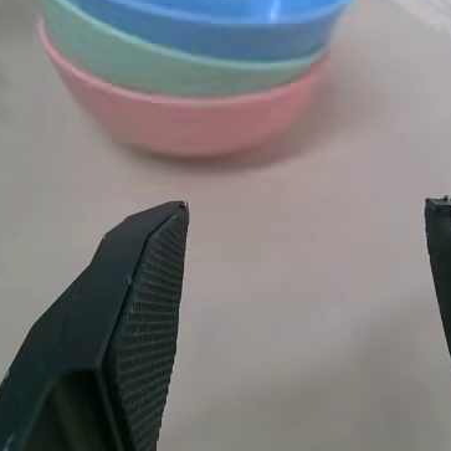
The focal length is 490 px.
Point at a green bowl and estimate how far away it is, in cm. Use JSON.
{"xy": [142, 51], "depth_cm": 17.1}
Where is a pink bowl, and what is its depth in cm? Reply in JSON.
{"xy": [184, 119], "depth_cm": 19.2}
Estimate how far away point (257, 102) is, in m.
0.194
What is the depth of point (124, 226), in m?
0.081
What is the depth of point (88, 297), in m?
0.065
